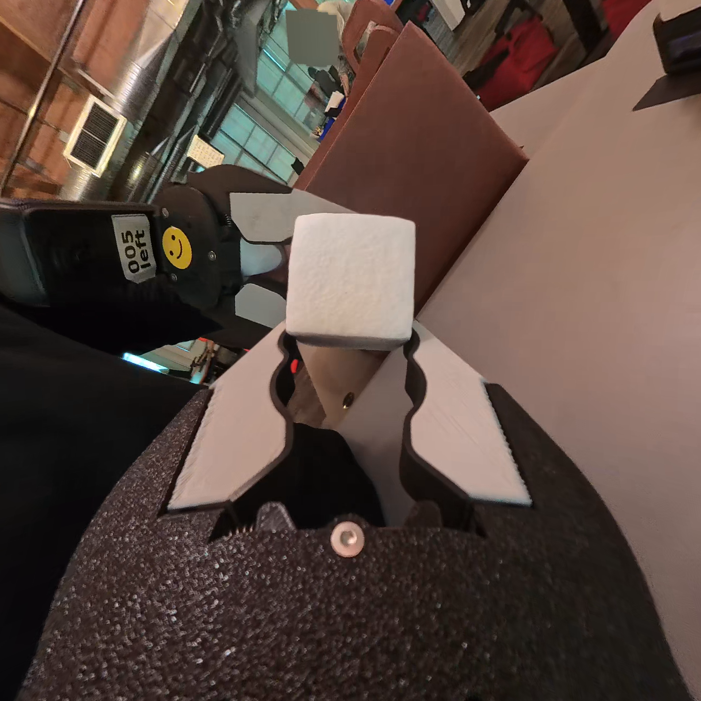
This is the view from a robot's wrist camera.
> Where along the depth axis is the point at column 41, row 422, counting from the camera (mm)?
Close to 207 millimetres.
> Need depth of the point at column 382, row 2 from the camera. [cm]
Close to 38.3 centimetres.
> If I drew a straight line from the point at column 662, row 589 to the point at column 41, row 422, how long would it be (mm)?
About 402 millimetres, straight-line.
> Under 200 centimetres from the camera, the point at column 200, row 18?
No.
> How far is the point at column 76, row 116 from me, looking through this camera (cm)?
359.1 centimetres or so.
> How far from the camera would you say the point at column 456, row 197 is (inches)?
It's roughly 17.3 inches from the lens.
